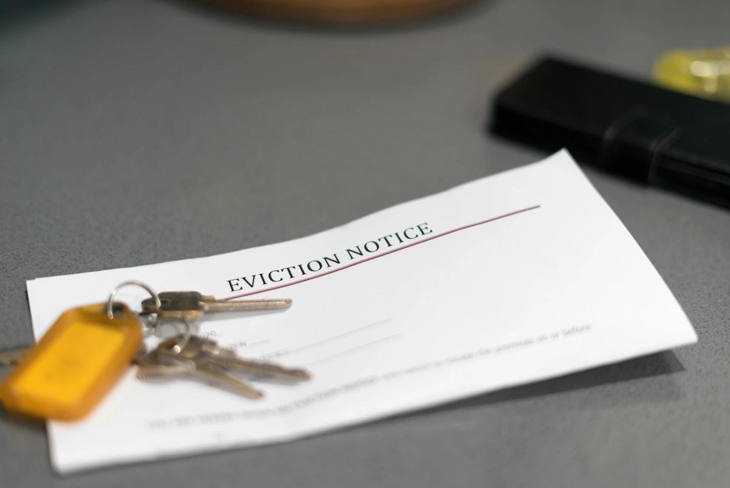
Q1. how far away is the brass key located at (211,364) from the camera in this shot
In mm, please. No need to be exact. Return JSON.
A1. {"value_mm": 380}

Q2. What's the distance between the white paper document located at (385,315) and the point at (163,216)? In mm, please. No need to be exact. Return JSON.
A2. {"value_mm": 115}

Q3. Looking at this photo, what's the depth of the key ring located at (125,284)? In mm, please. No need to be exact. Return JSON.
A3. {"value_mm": 390}

